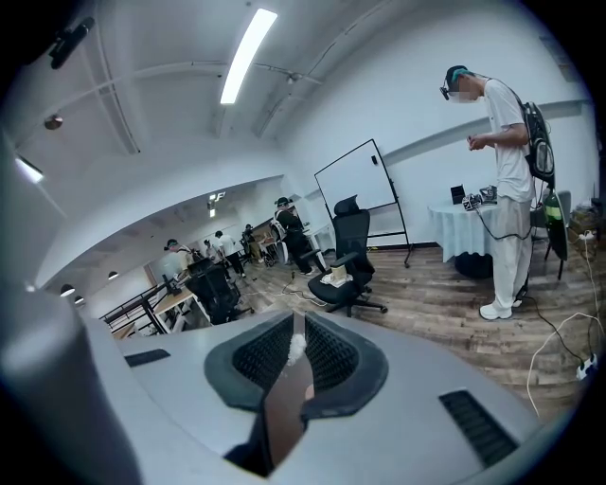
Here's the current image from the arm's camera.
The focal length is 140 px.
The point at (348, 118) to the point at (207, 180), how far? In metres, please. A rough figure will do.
around 2.5 m

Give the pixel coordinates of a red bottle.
I can't see the red bottle here.

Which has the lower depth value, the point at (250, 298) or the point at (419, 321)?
the point at (419, 321)

